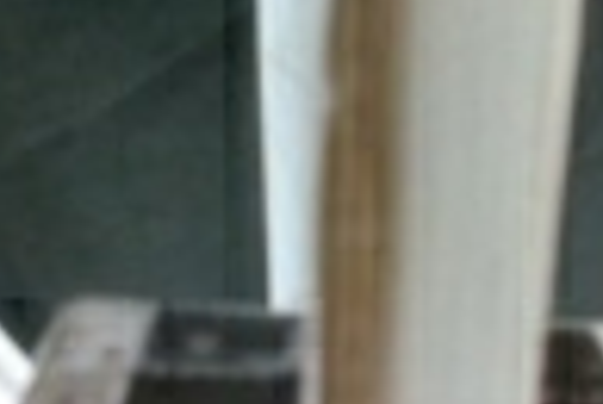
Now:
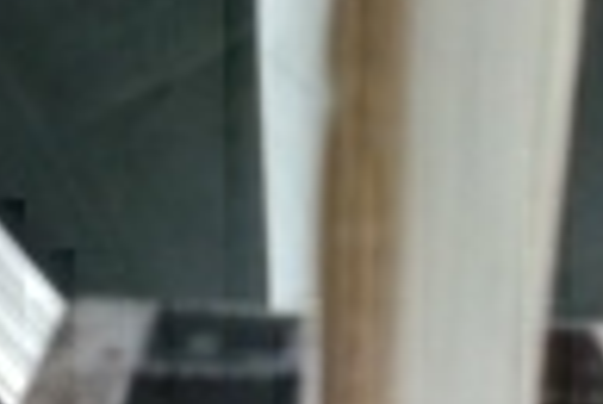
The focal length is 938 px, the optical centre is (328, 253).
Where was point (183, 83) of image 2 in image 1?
[85, 130]
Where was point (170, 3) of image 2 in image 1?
[72, 58]
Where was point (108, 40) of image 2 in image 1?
[13, 94]
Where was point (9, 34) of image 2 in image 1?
out of view
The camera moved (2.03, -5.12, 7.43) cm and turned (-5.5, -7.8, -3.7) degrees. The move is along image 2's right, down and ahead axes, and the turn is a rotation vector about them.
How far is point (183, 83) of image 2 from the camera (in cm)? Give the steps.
Match in image 1: (85, 130)
Lens distortion: small
With the camera's turn undone = (85, 130) rotated by (5.5, 7.8, 3.7) degrees = (226, 30)
Shift in y = 30 - 83 = -53 px
Pixels from centre = 30 - 253 = -223 px
Depth = (focal length * move down - pixels from centre * move ahead) / shift = (938 * (-5.12) - (-223) * 7.43) / (-53) = (-4802.56 - (-1656.89)) / (-53) = -3145.67 / (-53) = 59.4 cm
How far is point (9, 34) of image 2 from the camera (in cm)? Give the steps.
Match in image 1: out of view, so can't triangulate
Estimated depth: about 62.5 cm
